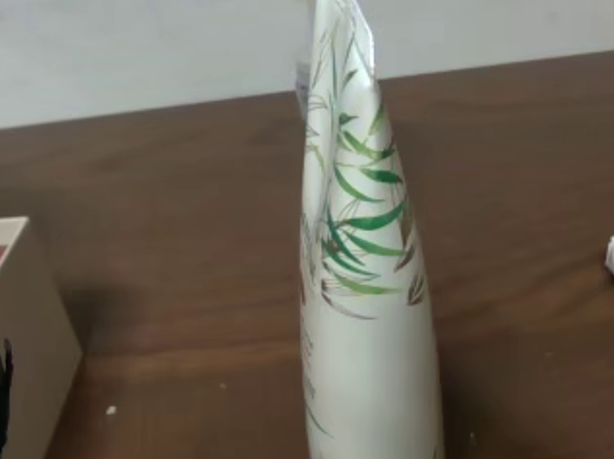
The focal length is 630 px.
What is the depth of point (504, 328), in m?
0.326
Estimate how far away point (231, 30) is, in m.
0.568
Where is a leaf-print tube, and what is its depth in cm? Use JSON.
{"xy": [368, 339], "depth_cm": 17.6}
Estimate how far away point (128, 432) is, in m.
0.293
